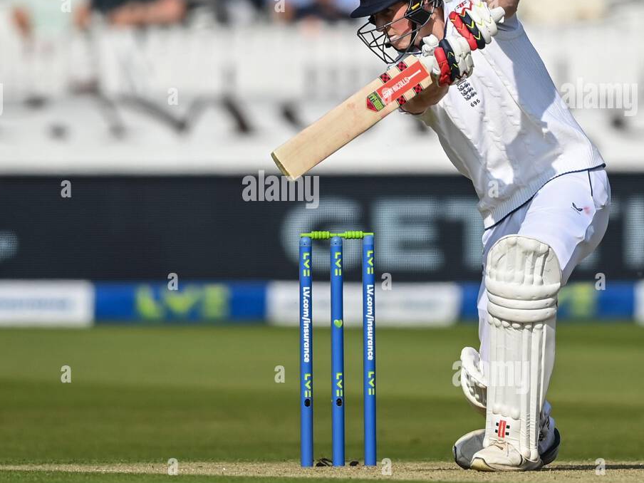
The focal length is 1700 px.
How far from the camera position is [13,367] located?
35.4 feet

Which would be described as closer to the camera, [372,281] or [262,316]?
[372,281]

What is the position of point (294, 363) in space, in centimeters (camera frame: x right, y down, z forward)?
(-18, 78, 1088)

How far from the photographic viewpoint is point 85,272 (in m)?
13.0

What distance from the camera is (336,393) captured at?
19.0 feet

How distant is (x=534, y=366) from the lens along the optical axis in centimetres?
537

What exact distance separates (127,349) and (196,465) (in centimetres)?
586

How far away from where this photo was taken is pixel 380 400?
9.29m

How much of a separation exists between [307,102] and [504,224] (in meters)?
7.92

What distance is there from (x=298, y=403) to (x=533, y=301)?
432 centimetres

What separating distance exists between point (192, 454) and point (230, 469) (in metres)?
1.31

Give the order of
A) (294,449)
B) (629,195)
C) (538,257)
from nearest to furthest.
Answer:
(538,257) → (294,449) → (629,195)

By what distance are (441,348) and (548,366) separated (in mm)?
6461

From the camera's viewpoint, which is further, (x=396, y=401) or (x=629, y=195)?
(x=629, y=195)

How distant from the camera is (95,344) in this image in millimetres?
12114

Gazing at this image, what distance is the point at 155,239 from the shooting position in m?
12.9

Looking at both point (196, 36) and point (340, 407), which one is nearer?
point (340, 407)

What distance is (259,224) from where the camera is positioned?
42.3ft

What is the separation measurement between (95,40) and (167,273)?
2139mm

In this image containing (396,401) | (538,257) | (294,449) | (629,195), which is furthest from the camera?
(629,195)

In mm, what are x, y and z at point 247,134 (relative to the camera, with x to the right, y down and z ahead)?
(-591, -845, 13458)

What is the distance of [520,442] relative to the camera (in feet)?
17.7

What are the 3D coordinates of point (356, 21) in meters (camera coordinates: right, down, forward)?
(0.27, -1.75, 13.50)
